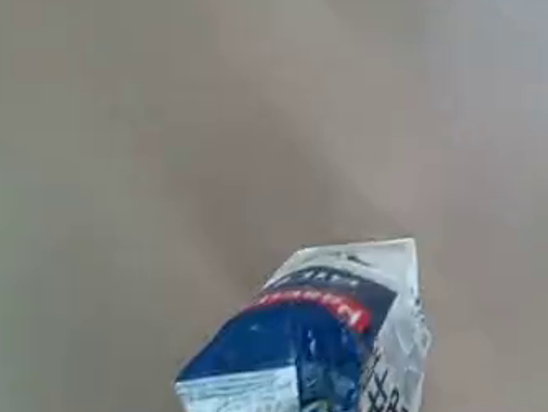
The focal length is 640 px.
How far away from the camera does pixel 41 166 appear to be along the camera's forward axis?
1.410 ft

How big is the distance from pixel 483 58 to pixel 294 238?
155mm

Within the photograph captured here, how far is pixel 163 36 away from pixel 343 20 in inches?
4.37

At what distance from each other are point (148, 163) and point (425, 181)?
6.81 inches

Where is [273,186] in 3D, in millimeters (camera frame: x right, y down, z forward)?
(1, -12, 394)

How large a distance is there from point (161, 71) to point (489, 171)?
0.682ft

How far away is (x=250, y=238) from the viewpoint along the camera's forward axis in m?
0.401

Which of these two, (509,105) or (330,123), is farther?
(330,123)

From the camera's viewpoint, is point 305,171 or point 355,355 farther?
point 305,171

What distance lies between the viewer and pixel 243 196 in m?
0.399

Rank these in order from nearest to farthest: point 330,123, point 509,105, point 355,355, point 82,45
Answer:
point 355,355, point 509,105, point 330,123, point 82,45

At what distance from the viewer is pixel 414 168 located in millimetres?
372

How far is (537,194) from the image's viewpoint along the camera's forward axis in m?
0.356

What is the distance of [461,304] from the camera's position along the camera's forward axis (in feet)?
1.226

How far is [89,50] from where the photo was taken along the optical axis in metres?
0.413

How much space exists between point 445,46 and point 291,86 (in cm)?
9.3

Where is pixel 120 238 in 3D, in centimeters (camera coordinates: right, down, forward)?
(-9.7, 2.2, 42.2)

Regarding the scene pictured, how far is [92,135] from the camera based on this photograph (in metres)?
0.419

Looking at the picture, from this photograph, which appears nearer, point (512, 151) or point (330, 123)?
point (512, 151)

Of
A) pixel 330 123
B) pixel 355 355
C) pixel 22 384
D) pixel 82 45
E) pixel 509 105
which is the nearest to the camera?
pixel 355 355

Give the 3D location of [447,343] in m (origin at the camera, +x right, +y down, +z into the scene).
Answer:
(0.107, 0.085, 0.378)

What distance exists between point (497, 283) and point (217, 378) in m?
0.227

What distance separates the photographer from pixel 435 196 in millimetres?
371
